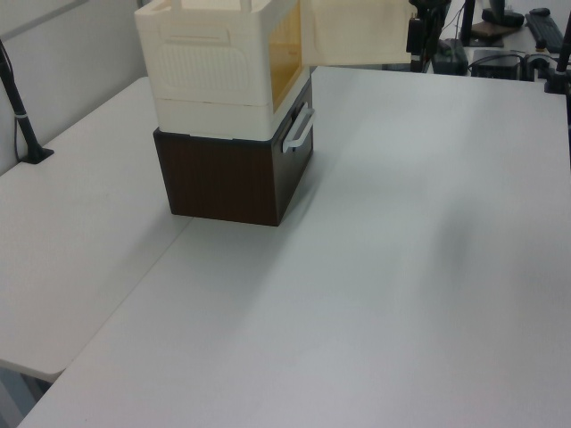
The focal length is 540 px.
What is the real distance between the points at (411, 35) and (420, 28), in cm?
2.0
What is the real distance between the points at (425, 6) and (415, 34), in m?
0.051
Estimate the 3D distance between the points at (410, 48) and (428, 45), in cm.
12.1
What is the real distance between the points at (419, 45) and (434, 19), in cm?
6.3
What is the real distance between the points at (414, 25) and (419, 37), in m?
0.022
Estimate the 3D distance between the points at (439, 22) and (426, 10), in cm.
6.9
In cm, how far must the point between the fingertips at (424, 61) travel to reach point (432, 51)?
4.4
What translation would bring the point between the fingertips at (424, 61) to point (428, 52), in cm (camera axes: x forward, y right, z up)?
3.0, 1.7, 2.8
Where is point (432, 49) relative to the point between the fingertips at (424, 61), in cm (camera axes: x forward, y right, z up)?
2.3, 2.2, 3.1
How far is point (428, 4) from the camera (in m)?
0.956
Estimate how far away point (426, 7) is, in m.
0.960
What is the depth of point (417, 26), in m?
0.956
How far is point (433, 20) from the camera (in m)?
0.985
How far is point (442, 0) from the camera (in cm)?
95.3
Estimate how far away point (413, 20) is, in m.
0.956
